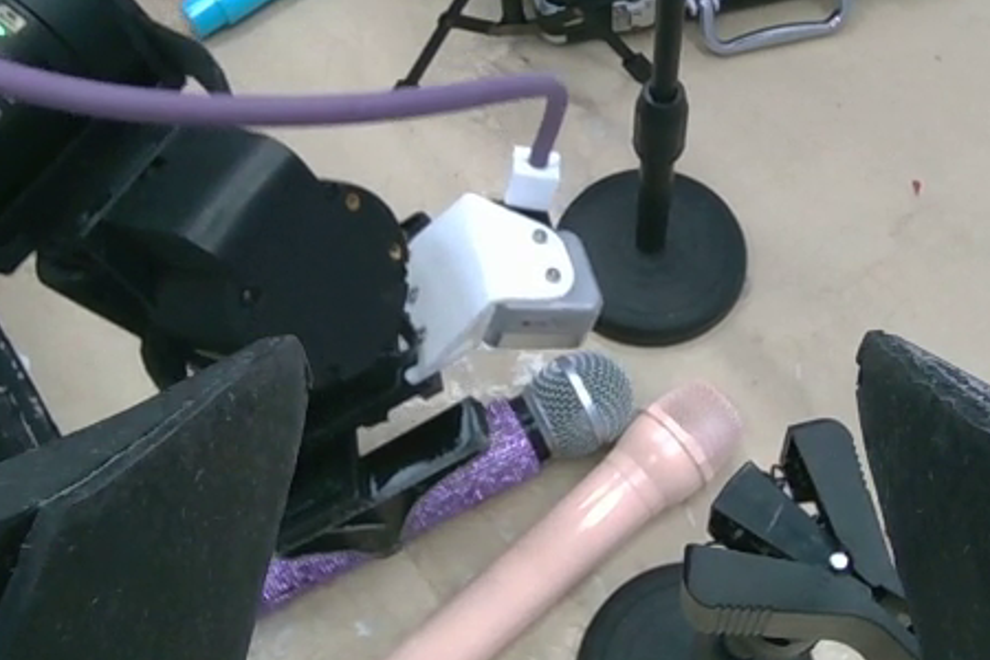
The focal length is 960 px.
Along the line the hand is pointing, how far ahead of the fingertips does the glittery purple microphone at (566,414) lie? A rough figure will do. approx. 7 in
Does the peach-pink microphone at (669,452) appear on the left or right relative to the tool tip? right
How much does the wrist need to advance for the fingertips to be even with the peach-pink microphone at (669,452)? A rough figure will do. approx. 6 in
